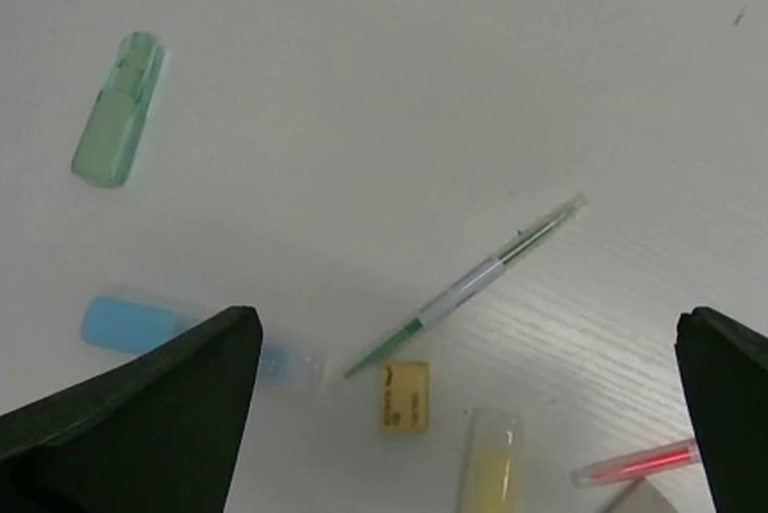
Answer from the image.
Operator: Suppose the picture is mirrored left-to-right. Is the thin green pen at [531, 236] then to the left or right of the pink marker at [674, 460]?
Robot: right
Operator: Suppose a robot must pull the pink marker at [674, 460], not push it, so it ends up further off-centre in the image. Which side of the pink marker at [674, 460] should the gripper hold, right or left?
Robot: right
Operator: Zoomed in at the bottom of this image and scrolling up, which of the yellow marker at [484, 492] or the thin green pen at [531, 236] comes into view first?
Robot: the yellow marker
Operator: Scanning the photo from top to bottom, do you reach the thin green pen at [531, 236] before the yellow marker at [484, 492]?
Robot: yes
